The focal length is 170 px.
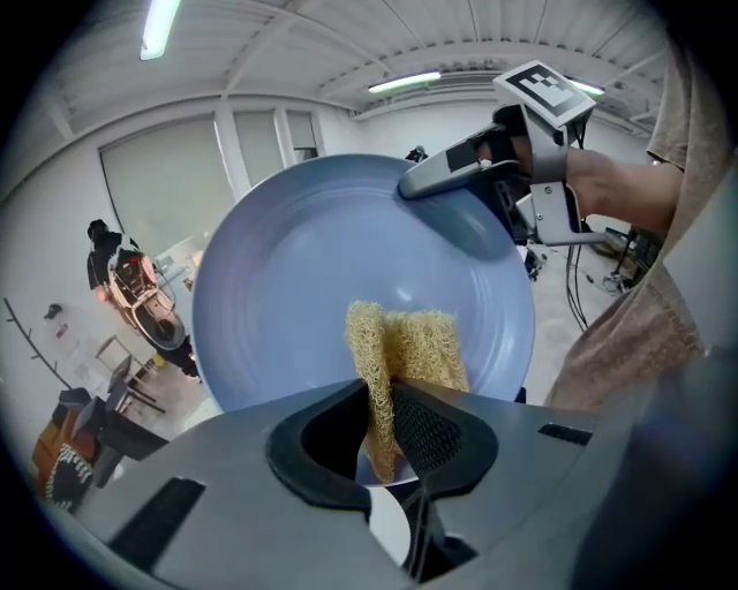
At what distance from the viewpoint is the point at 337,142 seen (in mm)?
3041

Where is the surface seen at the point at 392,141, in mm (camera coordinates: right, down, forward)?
(413, -3672, 3381)

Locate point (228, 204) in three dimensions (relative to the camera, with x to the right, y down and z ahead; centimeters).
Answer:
(-207.3, -127.3, 188.3)

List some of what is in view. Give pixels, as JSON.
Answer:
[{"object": "scrubber", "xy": [412, 347]}]

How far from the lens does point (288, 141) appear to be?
2215 millimetres

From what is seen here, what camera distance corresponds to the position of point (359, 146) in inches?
140.82

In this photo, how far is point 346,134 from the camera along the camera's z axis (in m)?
3.153

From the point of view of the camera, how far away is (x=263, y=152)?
2043 mm

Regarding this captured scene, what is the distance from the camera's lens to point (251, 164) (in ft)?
6.424

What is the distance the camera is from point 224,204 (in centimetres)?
182.7

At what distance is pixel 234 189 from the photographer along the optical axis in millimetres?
1856
